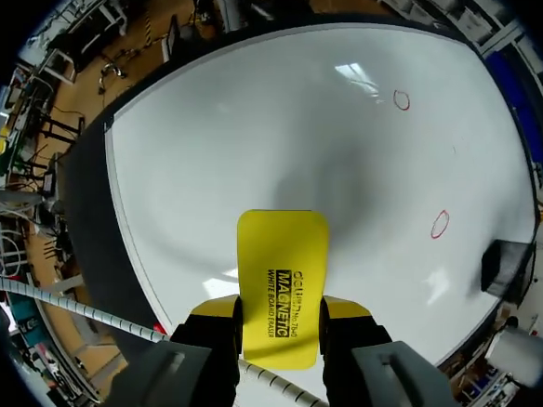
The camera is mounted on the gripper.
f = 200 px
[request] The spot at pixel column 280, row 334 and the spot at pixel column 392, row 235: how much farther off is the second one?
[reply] 0.085 m.
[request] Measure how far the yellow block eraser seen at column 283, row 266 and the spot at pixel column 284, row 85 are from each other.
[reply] 0.187 m.
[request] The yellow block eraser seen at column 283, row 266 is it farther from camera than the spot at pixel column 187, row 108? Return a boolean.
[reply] False
